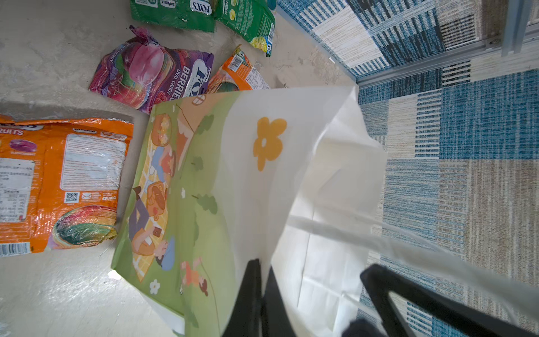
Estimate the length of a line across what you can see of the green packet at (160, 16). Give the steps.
True size ≈ 12.9 cm
Edges: (131, 16), (212, 16)
Size in pixels = 212 - 131 = 81 px
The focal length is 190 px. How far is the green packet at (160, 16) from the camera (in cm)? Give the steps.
Depth = focal length × true size / size in pixels = 190 × 12.9 / 81 = 30.3 cm
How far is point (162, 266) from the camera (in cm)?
17.5
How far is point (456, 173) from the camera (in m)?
0.556
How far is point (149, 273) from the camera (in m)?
0.189
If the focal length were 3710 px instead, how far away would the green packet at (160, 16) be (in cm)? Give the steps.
Depth = focal length × true size / size in pixels = 3710 × 12.9 / 81 = 590.9 cm
